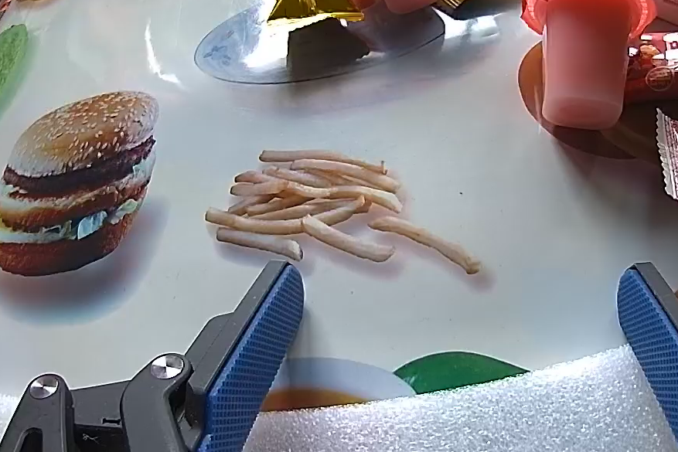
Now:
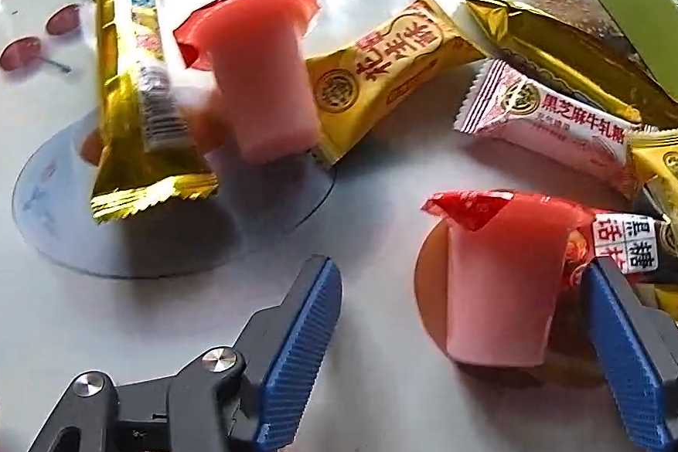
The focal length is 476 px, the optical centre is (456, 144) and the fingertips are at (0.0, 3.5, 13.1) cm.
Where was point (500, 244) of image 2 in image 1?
[572, 7]
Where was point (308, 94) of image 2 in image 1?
out of view
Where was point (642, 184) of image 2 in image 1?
out of view
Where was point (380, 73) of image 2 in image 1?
out of view
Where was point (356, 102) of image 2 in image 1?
out of view
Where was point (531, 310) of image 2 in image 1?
[604, 59]
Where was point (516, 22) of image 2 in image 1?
out of view
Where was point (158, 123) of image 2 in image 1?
out of view
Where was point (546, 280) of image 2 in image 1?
[616, 37]
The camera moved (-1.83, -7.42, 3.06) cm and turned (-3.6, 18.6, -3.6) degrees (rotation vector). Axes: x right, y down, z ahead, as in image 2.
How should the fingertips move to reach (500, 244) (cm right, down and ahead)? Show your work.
In image 1: (572, 7)
Lens distortion: small
Without the rotation = (572, 7) rotated by (3.6, -18.6, 3.6) degrees = (425, -19)
Shift in y = -19 - 244 = -263 px
Pixels from centre = -19 - 144 = -163 px
Depth = (focal length * move down - pixels from centre * move ahead) / shift = (476 * (-7.42) - (-163) * 3.06) / (-263) = (-3531.92 - (-498.78)) / (-263) = -3033.14 / (-263) = 11.5 cm
Right of the camera = (x - centre x) * depth / focal length = (500 - 456) * 11.5 / 476 = 1.1 cm
Down from the camera = (y - centre y) * depth / focal length = (244 - 144) * 11.5 / 476 = 2.4 cm
From the fingertips = (right, down, depth) - fingertips = (1.1, 2.4, 11.5) - (0.0, 3.5, 13.1) = (1.1, -1.1, -1.6) cm
Would closing now pinch that exact spot? maybe
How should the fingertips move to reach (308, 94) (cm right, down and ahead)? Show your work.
In image 1: out of view, so can't triangulate
Depth by eye ~ 13.1 cm
Right of the camera = (x - centre x) * depth / focal length = (308 - 456) * 13.1 / 476 = -4.1 cm
Down from the camera = (y - centre y) * depth / focal length = (94 - 144) * 13.1 / 476 = -1.4 cm
From the fingertips = (right, down, depth) - fingertips = (-4.1, -1.4, 13.1) - (0.0, 3.5, 13.1) = (-4.1, -4.9, 0.0) cm
Would closing now pinch that exact spot? no
